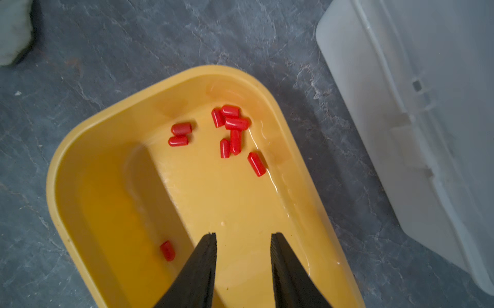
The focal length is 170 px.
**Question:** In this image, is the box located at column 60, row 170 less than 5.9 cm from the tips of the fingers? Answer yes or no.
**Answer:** no

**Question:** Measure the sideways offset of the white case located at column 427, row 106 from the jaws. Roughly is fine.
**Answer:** 12 cm to the right or so.

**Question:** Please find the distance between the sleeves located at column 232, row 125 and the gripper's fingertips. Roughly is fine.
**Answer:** Looks like 11 cm.

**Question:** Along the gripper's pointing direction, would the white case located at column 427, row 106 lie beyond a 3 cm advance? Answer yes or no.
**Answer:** yes

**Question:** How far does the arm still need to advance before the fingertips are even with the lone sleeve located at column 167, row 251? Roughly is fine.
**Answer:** It's 5 cm.

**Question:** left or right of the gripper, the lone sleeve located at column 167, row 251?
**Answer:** I'd say left.

